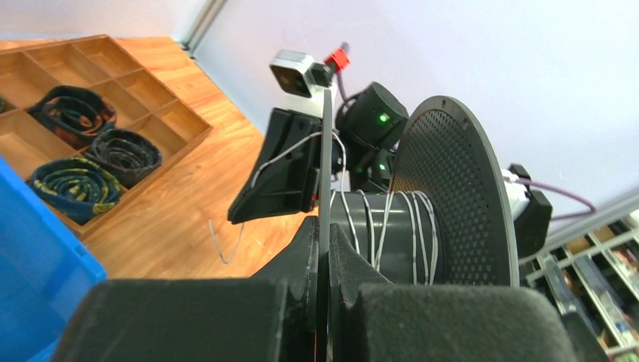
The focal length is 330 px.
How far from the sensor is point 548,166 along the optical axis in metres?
0.778

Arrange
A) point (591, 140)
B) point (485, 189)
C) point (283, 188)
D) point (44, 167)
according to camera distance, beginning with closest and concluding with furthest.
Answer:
point (485, 189)
point (283, 188)
point (44, 167)
point (591, 140)

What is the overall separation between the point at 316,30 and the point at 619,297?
13.001ft

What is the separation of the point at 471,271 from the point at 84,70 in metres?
0.690

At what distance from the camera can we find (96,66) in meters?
0.555

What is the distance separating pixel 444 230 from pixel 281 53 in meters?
0.253

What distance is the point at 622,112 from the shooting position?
0.693 meters

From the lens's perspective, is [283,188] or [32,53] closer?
[283,188]

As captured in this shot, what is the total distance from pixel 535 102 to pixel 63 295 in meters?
0.907

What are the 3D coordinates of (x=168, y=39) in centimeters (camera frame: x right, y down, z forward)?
(-40.6, -37.4, 83.5)

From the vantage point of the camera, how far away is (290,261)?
92 millimetres

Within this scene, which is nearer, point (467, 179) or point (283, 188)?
point (467, 179)

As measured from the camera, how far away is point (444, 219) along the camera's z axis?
15.6cm

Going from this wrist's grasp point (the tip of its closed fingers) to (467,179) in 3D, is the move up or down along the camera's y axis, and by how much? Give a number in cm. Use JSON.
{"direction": "up", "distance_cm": 2.1}

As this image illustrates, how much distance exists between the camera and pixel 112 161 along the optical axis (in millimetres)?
487

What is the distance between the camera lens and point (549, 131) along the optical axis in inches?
29.40

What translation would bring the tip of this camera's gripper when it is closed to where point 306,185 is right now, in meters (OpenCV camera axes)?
(-0.019, -0.018, 0.194)

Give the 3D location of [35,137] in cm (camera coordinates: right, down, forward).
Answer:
(-39.6, -6.4, 44.0)

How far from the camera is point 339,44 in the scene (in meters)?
0.808

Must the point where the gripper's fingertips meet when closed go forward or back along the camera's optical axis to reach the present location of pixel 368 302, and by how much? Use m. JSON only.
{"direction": "back", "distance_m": 0.116}

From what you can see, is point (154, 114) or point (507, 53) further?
point (507, 53)

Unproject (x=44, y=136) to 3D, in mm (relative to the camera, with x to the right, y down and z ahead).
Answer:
(-382, -65, 437)

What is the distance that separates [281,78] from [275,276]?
0.285 m

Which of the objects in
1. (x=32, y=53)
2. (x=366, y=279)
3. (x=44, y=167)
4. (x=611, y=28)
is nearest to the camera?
(x=366, y=279)

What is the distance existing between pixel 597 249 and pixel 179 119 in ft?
13.882

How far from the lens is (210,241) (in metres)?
0.572

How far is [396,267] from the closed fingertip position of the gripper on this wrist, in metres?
0.043
